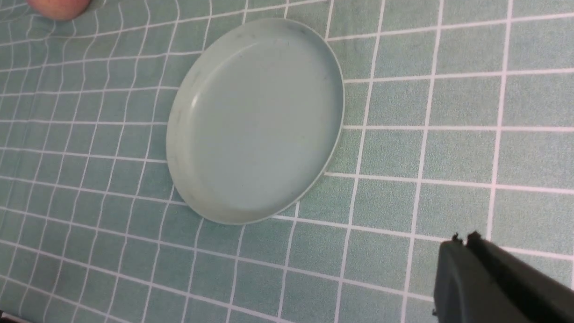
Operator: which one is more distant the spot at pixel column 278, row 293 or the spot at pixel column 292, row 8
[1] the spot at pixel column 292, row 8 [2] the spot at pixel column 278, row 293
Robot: [1]
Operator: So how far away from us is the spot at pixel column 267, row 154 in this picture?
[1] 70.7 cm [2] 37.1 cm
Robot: [2]
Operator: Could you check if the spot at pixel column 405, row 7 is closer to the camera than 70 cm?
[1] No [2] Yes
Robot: [2]
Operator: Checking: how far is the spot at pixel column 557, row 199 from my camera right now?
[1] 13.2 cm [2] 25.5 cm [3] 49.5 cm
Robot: [2]
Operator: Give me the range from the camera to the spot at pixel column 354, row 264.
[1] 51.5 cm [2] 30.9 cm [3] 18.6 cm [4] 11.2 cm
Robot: [2]
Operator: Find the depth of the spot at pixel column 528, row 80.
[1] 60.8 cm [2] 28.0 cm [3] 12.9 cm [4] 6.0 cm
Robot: [2]
